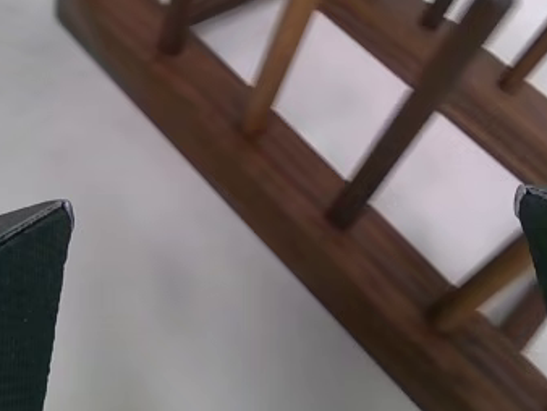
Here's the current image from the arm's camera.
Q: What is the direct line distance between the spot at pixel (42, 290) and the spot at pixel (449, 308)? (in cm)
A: 11
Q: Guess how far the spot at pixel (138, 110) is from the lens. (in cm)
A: 22
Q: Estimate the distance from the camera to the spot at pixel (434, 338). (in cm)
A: 18
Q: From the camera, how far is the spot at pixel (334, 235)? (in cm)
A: 18
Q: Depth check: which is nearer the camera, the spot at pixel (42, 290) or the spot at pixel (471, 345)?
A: spot at pixel (42, 290)
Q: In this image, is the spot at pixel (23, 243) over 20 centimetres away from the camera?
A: nope
